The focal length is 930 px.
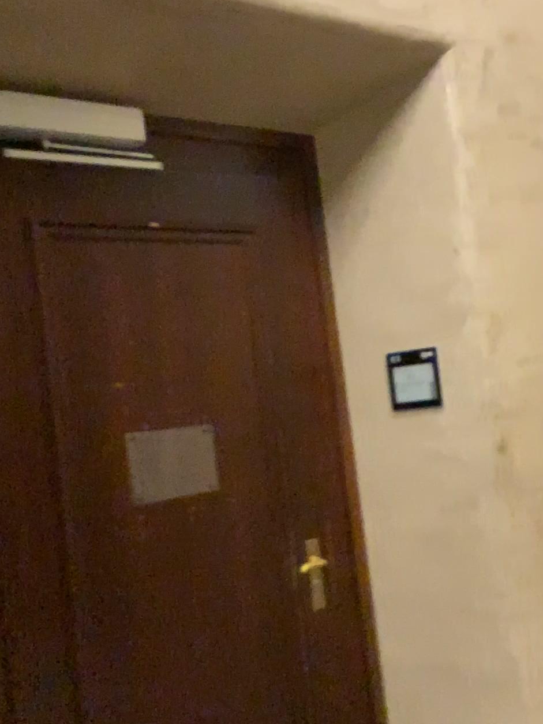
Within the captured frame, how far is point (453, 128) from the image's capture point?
3.06 metres

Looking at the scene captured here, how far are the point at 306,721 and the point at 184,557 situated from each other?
2.46 feet

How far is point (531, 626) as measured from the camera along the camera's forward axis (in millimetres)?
2997

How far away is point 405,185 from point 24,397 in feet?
4.74

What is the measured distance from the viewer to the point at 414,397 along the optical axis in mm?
3171

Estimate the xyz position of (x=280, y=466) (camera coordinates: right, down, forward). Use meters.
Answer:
(0.03, 0.36, 3.20)

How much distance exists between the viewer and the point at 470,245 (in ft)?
9.99

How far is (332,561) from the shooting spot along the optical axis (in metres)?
3.29

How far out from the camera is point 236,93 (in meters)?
3.05

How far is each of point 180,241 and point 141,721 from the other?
149 cm

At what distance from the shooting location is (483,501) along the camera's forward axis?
3.03 metres

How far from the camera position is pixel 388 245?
127 inches

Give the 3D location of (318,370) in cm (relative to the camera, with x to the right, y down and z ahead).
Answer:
(17, 3, 336)

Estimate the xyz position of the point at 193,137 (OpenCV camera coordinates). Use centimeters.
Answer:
(-26, -75, 315)

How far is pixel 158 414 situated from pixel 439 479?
0.97 metres

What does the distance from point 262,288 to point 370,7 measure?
98cm

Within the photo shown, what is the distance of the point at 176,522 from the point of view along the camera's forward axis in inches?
116

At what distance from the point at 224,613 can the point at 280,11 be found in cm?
185
